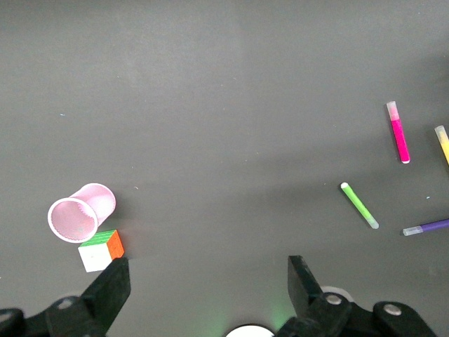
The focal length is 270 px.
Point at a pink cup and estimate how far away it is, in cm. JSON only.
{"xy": [77, 215], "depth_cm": 52.5}
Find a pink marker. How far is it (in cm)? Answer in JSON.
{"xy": [404, 156], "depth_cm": 55.3}
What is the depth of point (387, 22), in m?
0.493
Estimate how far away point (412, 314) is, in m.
0.095
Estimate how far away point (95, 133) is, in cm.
55.0
